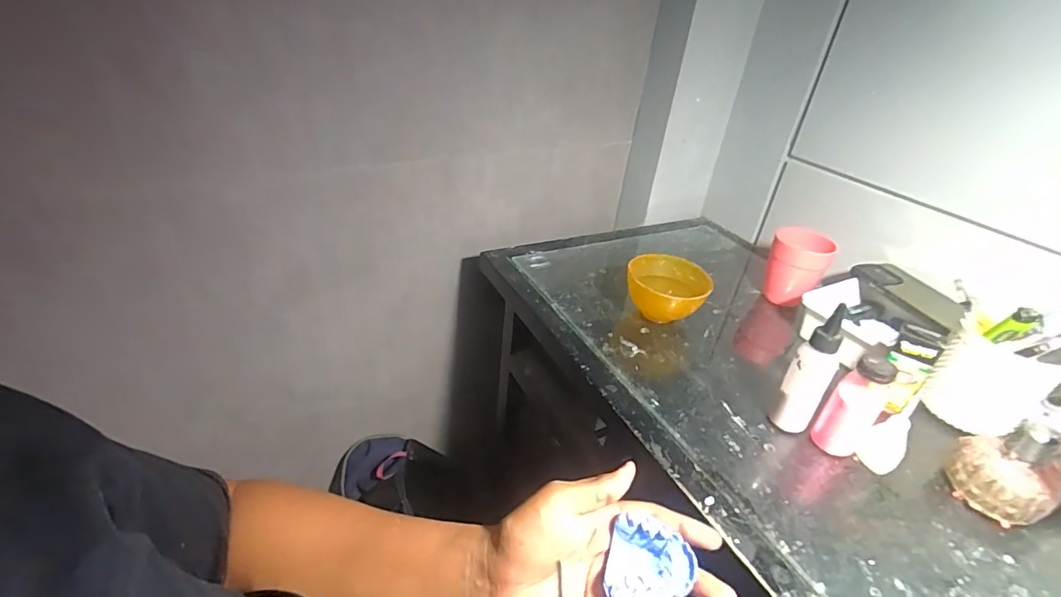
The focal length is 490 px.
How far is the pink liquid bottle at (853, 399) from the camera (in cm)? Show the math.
Edge pixels: (884, 357), (822, 451)
Real span ≈ 11.0 cm
Span in pixels = √((884 − 822)² + (451 − 357)²) = 113 px
Distance from the camera = focal length × real span ÷ span in pixels = 490 × 11.0 ÷ 113 = 47.7 cm
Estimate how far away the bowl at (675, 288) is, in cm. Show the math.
Edge pixels: (627, 288), (713, 288)
Real span ≈ 11.9 cm
Span in pixels = 713 − 627 = 86 px
Distance from the camera = focal length × real span ÷ span in pixels = 490 × 11.9 ÷ 86 = 67.8 cm
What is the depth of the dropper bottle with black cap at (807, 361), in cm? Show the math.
Edge pixels: (845, 304), (781, 430)
Real span ≈ 14.3 cm
Span in pixels = √((845 − 781)² + (430 − 304)²) = 141 px
Distance from the camera = focal length × real span ÷ span in pixels = 490 × 14.3 ÷ 141 = 49.7 cm
